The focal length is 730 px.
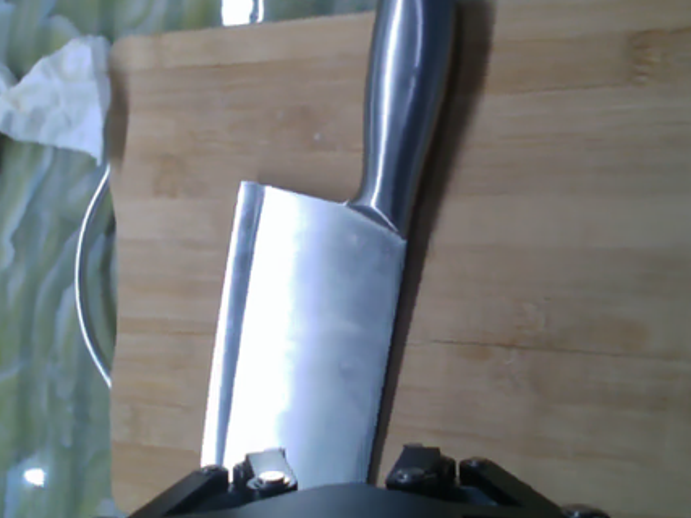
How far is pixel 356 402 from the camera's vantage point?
0.313 metres

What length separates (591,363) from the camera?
0.928ft

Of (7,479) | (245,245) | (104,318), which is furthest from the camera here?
(7,479)

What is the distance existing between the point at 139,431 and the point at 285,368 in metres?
0.090

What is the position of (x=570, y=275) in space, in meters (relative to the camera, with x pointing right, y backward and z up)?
(0.088, -0.284, -0.007)

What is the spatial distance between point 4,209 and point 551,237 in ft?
0.974

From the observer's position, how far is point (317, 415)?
320mm

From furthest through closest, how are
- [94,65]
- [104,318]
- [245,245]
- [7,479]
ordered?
[7,479]
[104,318]
[94,65]
[245,245]

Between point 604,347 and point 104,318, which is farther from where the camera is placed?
point 104,318

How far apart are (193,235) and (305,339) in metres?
0.075

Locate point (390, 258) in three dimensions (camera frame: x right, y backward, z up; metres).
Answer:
(0.019, -0.300, 0.000)

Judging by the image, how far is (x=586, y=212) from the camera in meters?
0.281

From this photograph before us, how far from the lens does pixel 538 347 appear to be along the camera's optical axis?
290mm

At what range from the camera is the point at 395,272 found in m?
0.300

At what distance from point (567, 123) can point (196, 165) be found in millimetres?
166

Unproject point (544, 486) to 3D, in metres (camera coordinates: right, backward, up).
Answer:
(0.079, -0.292, -0.091)

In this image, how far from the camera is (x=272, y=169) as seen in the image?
0.328 m

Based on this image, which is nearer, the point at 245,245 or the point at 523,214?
the point at 523,214

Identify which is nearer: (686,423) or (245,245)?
(686,423)

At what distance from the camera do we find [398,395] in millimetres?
312

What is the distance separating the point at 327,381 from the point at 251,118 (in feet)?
0.401

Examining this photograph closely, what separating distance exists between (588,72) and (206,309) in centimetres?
19.5

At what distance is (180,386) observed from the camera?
1.153 ft
